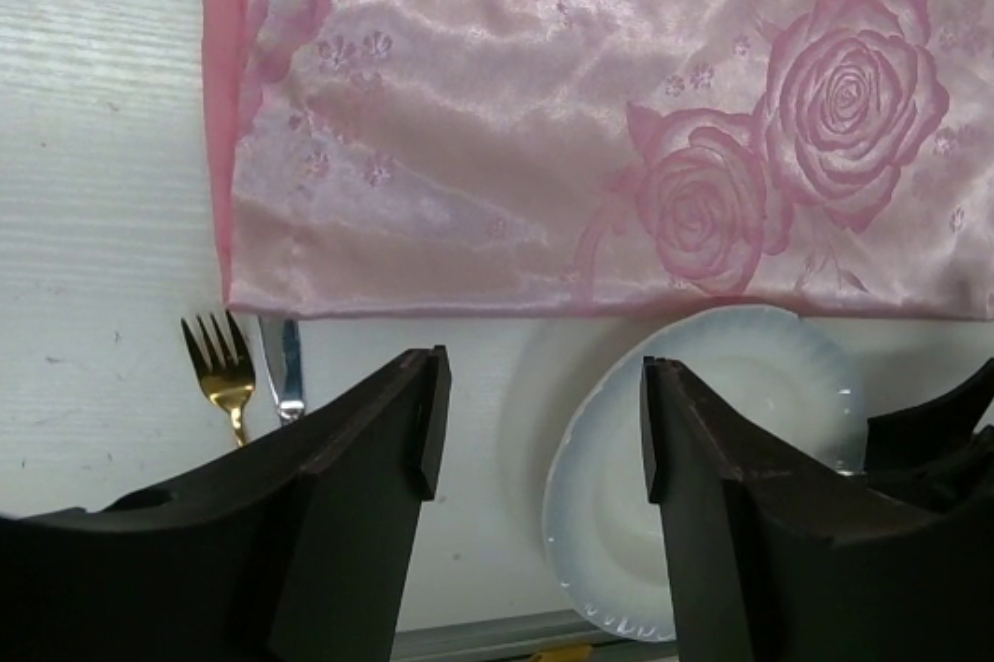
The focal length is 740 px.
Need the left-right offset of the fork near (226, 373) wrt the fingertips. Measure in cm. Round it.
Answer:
15 centimeters to the left
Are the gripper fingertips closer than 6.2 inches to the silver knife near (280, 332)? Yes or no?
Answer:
no
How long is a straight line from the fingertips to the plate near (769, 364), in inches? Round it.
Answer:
around 12 inches
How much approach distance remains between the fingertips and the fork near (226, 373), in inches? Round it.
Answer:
around 4 inches
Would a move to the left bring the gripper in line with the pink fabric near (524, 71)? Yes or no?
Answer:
yes
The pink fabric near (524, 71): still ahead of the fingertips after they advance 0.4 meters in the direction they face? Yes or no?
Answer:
no
